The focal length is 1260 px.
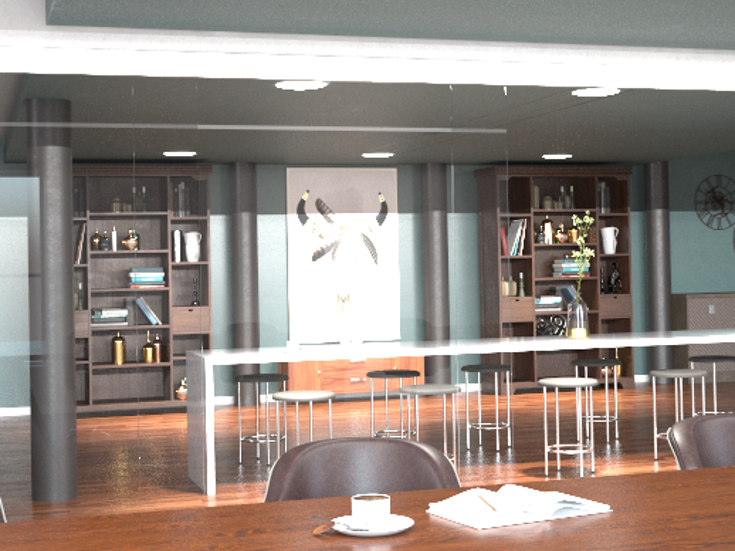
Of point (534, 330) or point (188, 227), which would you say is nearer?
point (188, 227)

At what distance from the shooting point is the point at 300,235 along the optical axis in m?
4.85

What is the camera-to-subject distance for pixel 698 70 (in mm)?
5364

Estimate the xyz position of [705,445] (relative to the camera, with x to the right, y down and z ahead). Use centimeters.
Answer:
(83, 42, 312)

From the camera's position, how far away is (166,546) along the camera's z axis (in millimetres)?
2071

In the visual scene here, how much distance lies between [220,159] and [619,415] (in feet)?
17.8

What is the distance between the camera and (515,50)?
5.03 metres

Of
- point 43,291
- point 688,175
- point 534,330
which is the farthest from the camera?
point 688,175

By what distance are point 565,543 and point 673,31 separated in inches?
128

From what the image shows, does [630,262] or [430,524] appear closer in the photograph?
[430,524]

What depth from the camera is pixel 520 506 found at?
219cm

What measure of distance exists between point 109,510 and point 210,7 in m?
1.86

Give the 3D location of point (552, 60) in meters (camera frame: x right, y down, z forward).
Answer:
(0.75, -0.87, 5.08)

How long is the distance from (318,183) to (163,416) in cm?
106

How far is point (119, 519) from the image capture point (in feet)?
7.55

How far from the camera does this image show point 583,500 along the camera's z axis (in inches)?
92.0

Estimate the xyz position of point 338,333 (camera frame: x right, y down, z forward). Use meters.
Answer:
(-0.11, 0.22, 4.90)

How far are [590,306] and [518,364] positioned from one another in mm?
836

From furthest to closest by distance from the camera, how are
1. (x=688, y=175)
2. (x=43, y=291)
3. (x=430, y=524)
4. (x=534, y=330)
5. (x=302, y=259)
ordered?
(x=688, y=175) → (x=534, y=330) → (x=302, y=259) → (x=43, y=291) → (x=430, y=524)

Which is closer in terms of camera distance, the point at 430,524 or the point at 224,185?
the point at 430,524

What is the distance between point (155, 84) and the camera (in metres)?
4.68

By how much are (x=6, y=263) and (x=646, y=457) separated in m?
4.22

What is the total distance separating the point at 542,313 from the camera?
1102 centimetres
